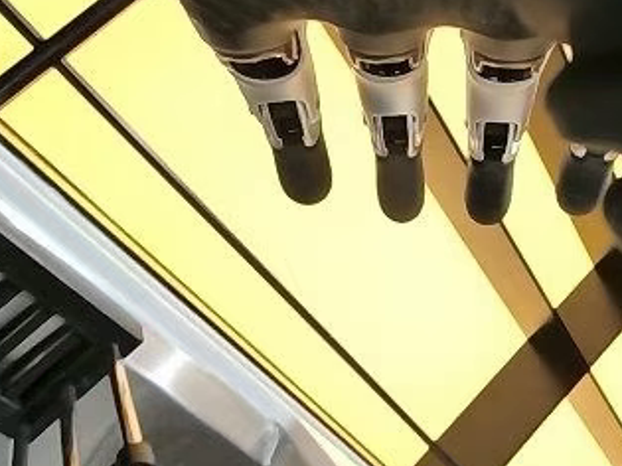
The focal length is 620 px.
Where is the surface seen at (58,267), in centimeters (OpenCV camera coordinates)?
(-13.4, 2.1, 36.8)

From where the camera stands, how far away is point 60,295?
0.36 meters

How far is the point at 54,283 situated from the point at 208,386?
123 millimetres

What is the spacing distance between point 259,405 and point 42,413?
0.15 m

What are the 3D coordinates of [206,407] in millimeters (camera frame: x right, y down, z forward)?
(-70, 118, 422)

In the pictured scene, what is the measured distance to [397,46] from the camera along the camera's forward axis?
129 mm

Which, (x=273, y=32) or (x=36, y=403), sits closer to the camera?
(x=273, y=32)

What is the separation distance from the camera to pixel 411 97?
152 millimetres

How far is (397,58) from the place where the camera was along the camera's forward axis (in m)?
0.14

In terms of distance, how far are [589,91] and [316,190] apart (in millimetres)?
111

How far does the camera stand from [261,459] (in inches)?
17.33

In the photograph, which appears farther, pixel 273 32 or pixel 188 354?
pixel 188 354

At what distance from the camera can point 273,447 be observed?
0.45m

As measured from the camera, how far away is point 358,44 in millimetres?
124

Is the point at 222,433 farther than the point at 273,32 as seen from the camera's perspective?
Yes

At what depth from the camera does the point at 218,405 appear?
42.8cm

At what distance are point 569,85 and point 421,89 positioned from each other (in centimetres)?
8.8

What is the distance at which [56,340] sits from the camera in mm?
360

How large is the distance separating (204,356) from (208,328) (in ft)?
0.12

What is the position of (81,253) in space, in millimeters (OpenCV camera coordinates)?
(-132, 15, 397)
